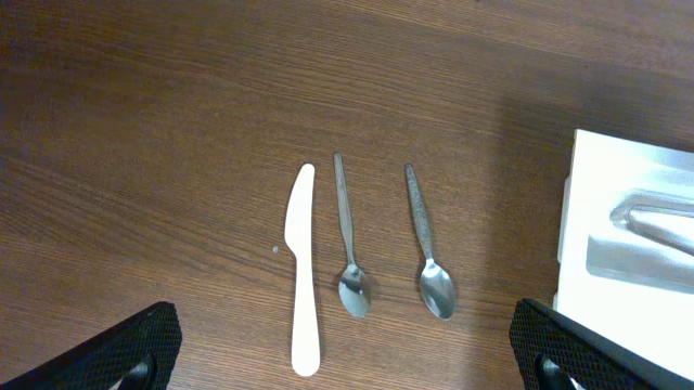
- In standard image coordinates, where y grows downward, which of the steel spoon at pixel 437,287 or the white knife at pixel 297,223 has the larger y value?
- the steel spoon
- Is it untrue that the steel spoon at pixel 437,287 is not right of the white knife at pixel 297,223?
- yes
- If this photo were turned upside down, which would then appear lower in it: the steel spoon at pixel 437,287 or the white knife at pixel 297,223?
- the white knife
- Poking the white knife at pixel 297,223 so it drifts away from the steel spoon at pixel 437,287: left or right side, as the camera sees it?
- right
